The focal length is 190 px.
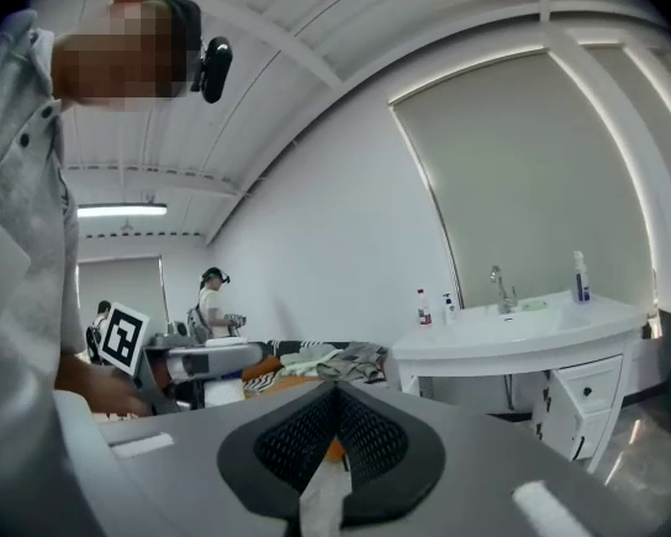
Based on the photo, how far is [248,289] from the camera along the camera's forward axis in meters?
2.47

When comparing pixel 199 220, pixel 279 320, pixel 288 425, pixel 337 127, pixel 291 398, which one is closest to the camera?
pixel 288 425

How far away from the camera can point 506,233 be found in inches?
36.61

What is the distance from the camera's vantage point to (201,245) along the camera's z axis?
11.052 ft

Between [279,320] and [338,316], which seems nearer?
[338,316]

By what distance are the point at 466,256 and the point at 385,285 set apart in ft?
1.93

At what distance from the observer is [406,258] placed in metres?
1.17

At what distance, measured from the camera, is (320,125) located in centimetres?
161.3

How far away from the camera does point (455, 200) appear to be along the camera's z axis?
3.670 ft

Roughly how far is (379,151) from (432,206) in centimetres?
59.5

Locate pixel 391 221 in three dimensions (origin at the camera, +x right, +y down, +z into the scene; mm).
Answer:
(380, -323, 1233)

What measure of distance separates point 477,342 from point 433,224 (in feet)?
2.49

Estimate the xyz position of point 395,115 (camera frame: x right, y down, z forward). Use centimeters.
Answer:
(45.2, -118.8, 120.4)

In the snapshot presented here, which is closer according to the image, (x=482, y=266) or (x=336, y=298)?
(x=482, y=266)

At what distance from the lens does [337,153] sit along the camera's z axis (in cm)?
149.9

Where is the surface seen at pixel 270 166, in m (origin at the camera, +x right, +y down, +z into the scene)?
(-0.785, -1.264, 2.098)

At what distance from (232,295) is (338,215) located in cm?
237.4

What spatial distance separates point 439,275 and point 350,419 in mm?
1149

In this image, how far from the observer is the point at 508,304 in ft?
2.41

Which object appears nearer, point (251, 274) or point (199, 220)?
point (251, 274)

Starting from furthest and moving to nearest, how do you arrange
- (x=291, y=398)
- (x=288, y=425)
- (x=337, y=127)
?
(x=337, y=127)
(x=291, y=398)
(x=288, y=425)

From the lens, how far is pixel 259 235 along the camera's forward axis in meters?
2.25

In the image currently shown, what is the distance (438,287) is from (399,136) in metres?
1.09
